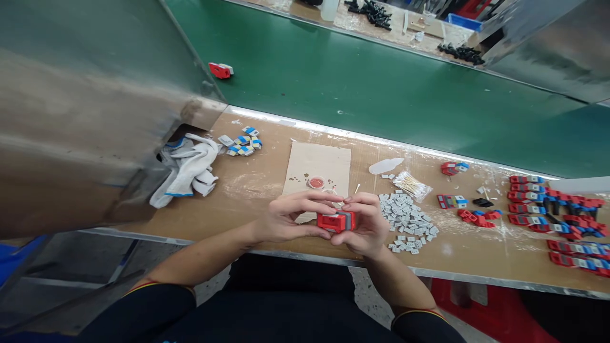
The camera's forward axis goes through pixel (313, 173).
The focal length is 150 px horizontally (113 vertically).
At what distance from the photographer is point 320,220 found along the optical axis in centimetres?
18.5

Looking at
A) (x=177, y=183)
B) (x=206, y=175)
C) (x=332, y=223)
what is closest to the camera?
(x=332, y=223)

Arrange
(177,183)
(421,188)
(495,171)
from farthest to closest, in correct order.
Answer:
(495,171), (421,188), (177,183)

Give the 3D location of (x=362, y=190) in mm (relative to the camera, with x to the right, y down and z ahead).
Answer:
(123, 58, 373)

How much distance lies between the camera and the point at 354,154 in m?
0.400

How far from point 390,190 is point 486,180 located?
1.077ft

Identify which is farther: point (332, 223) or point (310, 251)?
point (310, 251)

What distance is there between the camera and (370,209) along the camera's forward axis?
185 mm

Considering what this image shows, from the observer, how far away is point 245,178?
0.340 metres

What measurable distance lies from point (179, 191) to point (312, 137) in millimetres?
318

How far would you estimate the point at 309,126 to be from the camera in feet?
1.357

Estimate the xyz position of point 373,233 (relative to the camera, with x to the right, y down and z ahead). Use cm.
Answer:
(7.8, 10.6, 19.6)

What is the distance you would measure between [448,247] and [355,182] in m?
0.309

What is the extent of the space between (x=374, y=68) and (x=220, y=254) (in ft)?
2.711

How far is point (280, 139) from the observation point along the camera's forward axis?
0.382 m

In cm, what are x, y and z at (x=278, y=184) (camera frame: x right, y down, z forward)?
(-8.2, 3.8, 34.7)

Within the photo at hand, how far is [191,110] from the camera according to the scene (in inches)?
11.40

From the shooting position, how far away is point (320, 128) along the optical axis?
416mm

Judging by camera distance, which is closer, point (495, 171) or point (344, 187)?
point (344, 187)

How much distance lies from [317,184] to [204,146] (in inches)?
10.41

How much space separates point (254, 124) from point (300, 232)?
0.358 meters

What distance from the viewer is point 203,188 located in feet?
0.999
